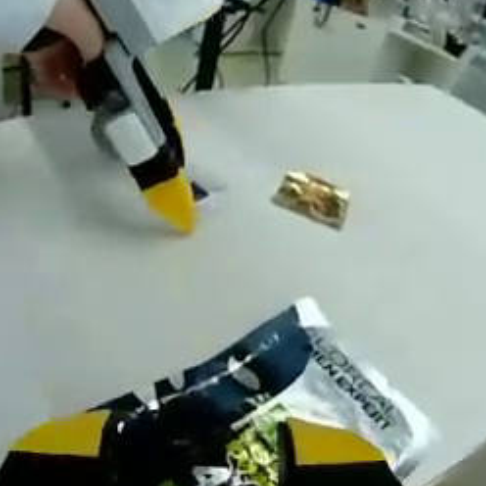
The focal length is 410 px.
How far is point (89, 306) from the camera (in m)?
0.226
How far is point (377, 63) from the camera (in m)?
2.250
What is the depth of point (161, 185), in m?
0.266
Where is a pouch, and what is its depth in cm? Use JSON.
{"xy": [240, 475], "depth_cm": 15.8}
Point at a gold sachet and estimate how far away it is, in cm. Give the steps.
Position in the image: (308, 198)
Edges: (280, 184), (347, 212)
Span in the image = √((347 − 280)² + (212 − 184)²) = 73 px
Physical span ≈ 6.4 cm
Distance from the camera = focal length × physical span ÷ span in the image = 410 × 6.4 ÷ 73 = 35.9 cm
